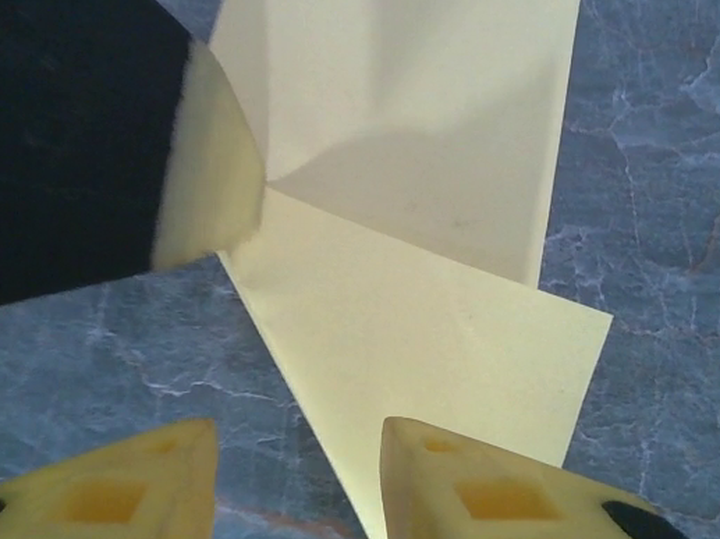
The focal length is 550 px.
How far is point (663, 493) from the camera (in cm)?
12.4
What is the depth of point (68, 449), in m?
0.150
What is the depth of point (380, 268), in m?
0.149
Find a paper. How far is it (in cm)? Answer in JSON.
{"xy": [393, 46], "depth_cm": 16.7}
